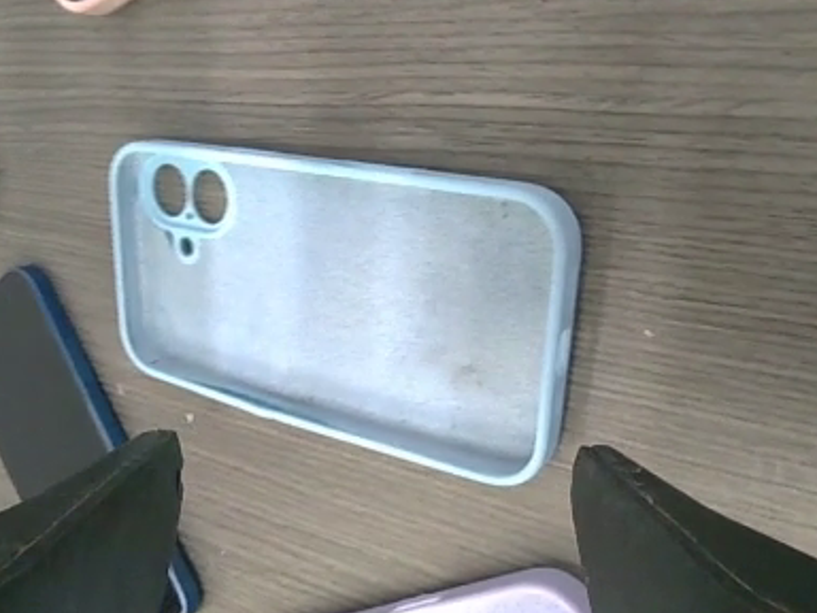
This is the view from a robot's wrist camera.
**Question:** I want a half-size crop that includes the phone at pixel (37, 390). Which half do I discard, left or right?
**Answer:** Right

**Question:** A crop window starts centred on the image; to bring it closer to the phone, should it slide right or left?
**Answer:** Left

